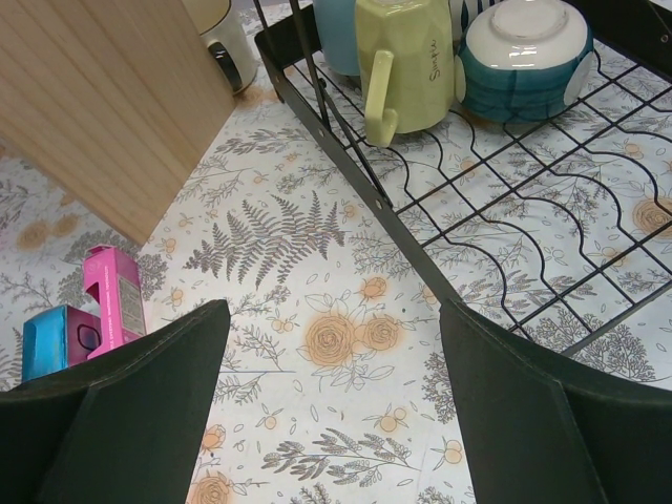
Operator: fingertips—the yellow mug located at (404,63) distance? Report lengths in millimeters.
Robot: About 243 mm from the yellow mug located at (404,63).
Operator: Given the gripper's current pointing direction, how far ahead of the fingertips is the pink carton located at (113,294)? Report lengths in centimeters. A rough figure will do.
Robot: The pink carton located at (113,294): 12 cm.
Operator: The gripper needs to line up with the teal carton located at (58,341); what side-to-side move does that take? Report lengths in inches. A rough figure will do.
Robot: Estimate: 9 in to the left.
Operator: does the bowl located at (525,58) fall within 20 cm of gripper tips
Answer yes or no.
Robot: no
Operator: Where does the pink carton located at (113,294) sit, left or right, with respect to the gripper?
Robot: Going by the photo, left.
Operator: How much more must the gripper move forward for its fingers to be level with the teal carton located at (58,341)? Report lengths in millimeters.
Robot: 75 mm ahead.
